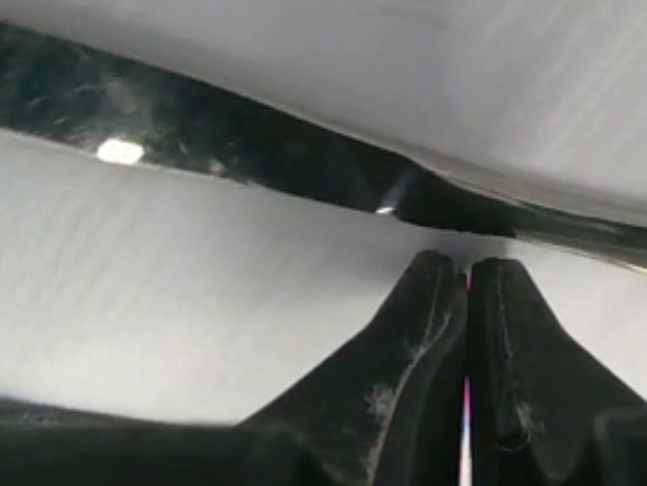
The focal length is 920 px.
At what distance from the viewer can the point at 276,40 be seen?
11.5 centimetres

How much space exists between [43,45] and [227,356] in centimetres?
6.4

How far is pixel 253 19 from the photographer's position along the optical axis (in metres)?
0.113

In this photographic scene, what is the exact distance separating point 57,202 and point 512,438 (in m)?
0.075

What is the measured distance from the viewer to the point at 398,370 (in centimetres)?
9.6

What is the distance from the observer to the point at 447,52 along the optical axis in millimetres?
120

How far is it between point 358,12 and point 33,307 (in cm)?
6.5

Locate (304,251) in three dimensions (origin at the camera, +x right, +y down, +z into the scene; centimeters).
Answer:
(-0.2, 0.1, 14.2)

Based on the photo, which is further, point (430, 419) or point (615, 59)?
point (615, 59)

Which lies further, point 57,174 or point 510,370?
point 57,174

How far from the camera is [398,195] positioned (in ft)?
0.445

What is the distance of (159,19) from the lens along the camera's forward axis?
0.111 meters

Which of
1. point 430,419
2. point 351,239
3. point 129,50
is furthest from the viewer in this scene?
point 351,239

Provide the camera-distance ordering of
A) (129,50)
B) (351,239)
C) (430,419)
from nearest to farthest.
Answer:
(430,419) → (129,50) → (351,239)

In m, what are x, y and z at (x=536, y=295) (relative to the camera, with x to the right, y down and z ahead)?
(0.029, 0.007, 0.122)

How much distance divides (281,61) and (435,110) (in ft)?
0.076

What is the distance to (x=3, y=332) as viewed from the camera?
0.143m

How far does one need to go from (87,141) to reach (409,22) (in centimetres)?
4.3

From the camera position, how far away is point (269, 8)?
112 millimetres

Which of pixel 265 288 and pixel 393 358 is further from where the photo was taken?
pixel 265 288

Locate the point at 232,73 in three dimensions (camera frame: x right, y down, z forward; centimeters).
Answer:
(-1.1, -2.1, 11.8)

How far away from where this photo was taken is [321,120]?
4.93 inches

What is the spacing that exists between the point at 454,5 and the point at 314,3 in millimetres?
18
